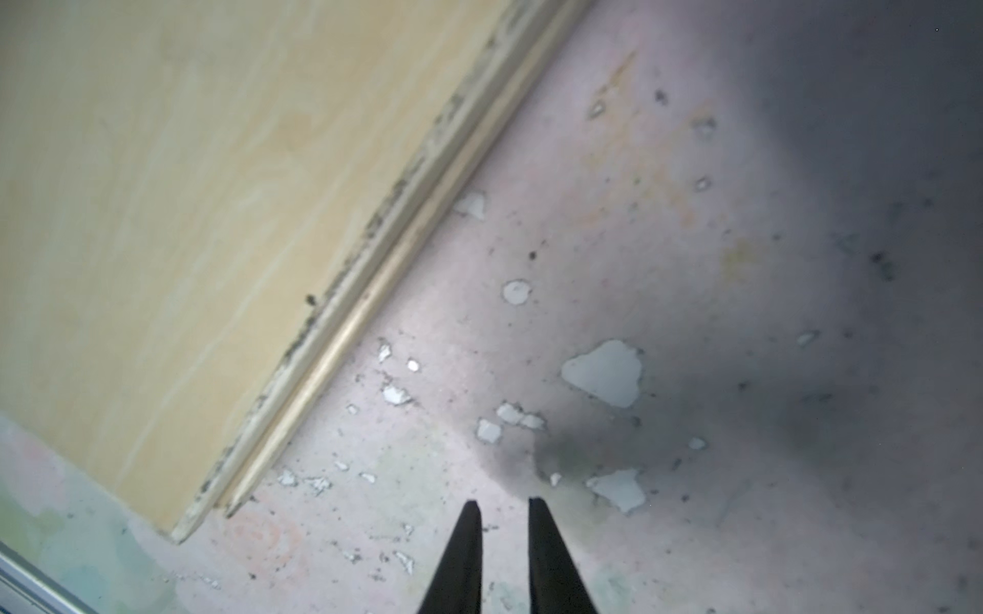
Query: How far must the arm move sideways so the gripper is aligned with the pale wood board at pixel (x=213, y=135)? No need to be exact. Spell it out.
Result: Left: six centimetres.
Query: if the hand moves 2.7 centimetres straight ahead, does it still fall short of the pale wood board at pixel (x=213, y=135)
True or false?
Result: False.
